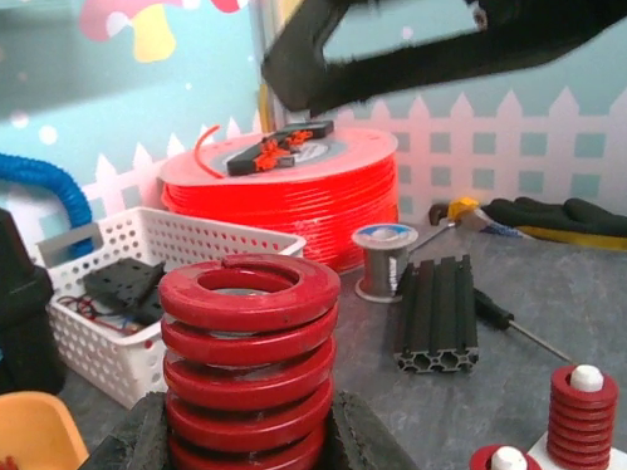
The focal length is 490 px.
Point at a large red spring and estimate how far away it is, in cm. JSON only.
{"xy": [249, 360], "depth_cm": 7.6}
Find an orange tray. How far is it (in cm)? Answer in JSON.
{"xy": [28, 427], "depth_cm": 34.3}
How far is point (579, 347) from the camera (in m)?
0.383
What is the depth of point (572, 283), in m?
0.471
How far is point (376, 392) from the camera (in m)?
0.376
